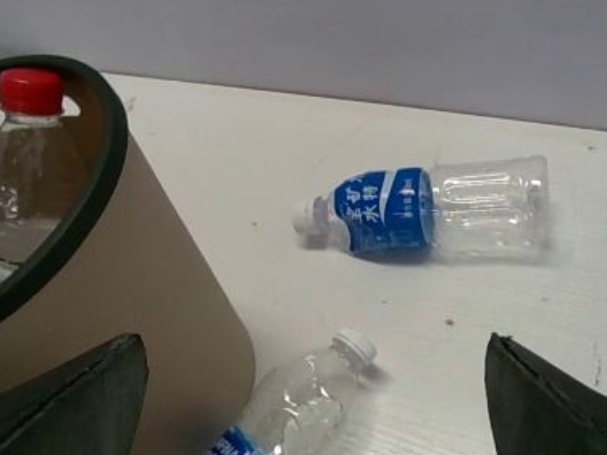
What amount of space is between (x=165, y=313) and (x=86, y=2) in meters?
0.48

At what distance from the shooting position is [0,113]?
1.316ft

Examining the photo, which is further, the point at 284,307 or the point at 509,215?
the point at 284,307

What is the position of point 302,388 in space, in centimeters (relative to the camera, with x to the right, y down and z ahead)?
(-0.1, 12.3, 47.7)

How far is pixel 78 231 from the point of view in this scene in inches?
11.29

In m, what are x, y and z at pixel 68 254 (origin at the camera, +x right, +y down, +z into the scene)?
(-0.103, 0.012, 0.284)

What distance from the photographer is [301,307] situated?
20.54 inches

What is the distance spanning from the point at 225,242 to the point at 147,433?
0.22 metres

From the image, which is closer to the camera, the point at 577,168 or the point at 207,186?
the point at 577,168

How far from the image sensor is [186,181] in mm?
649

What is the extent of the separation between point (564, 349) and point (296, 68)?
0.38 meters

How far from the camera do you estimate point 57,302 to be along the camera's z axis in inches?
11.57

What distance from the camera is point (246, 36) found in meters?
0.65

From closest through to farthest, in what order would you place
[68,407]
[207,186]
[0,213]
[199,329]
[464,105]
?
[68,407], [0,213], [199,329], [464,105], [207,186]

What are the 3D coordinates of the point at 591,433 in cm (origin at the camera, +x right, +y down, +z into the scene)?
(4.1, 2.9, 8.4)

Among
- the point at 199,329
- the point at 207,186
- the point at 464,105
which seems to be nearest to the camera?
the point at 199,329

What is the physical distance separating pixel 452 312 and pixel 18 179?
31.2 cm

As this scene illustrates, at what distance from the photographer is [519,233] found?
505 mm

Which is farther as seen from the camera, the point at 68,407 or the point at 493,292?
the point at 493,292

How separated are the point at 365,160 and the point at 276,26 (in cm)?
15.4

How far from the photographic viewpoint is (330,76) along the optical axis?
0.64m

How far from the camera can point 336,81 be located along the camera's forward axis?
643mm

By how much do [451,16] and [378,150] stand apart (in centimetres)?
13.6
